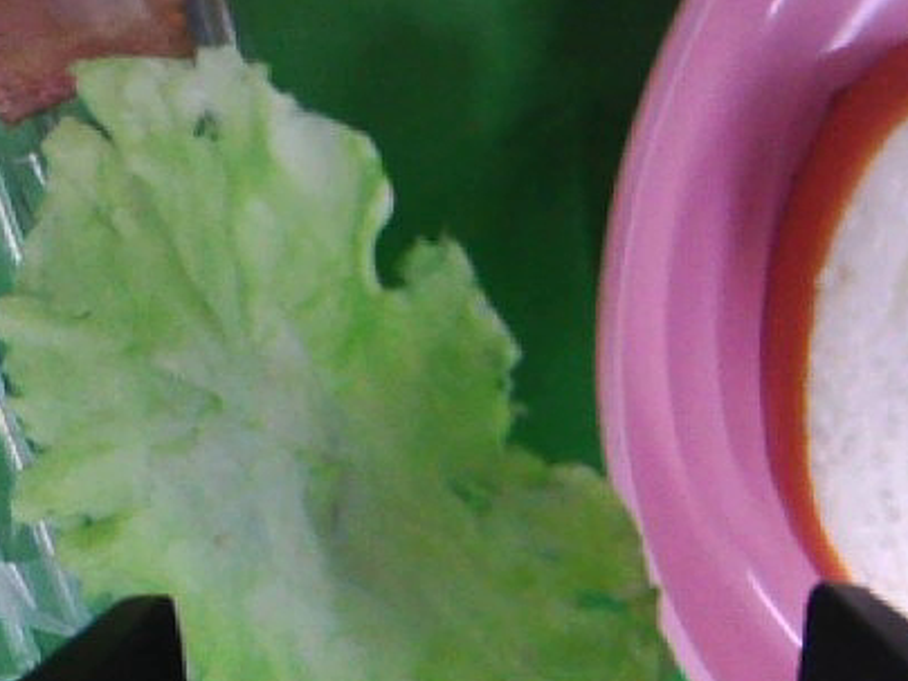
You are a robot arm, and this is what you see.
[request] gap between jaw tips and the lettuce? Answer in a sentence.
[reply] The separation between the fingertips and the lettuce measures 3.8 cm.
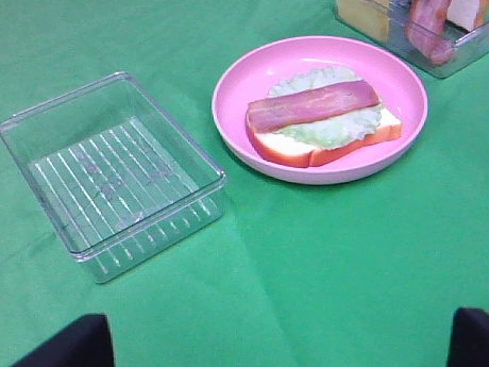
[request] gap between jaw tips and the reddish-pink bacon strip @ (274, 113)? Answer in a sentence.
[reply] The separation between the fingertips and the reddish-pink bacon strip @ (274, 113) measures 40.7 cm.
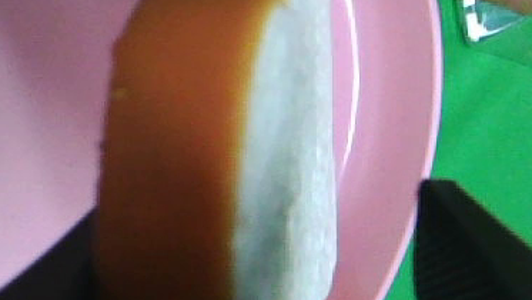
[request] gap between jaw tips and the bread @ (214, 256)? Answer in a sentence.
[reply] The separation between the fingertips and the bread @ (214, 256) measures 4.9 cm.
